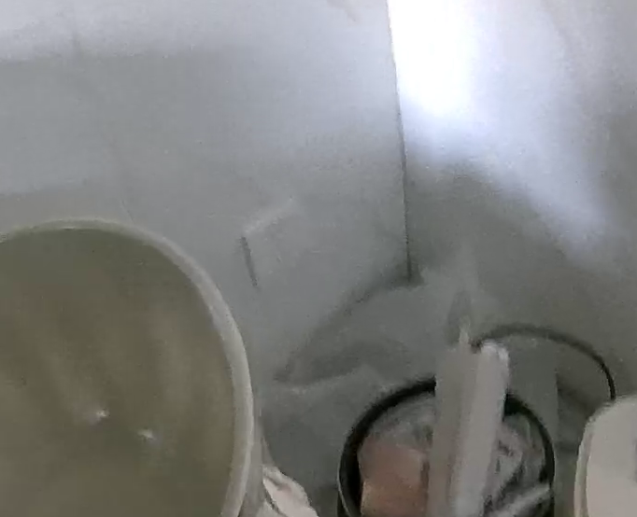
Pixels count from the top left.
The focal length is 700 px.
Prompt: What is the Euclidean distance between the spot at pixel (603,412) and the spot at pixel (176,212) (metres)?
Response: 0.468 m

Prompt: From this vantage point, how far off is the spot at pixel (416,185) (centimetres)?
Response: 96.8 cm

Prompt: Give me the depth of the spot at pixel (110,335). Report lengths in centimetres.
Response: 17.7 cm

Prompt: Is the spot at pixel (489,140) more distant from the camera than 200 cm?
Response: no

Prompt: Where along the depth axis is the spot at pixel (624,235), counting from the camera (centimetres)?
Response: 74.3 cm

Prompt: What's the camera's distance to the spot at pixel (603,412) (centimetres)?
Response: 59.4 cm

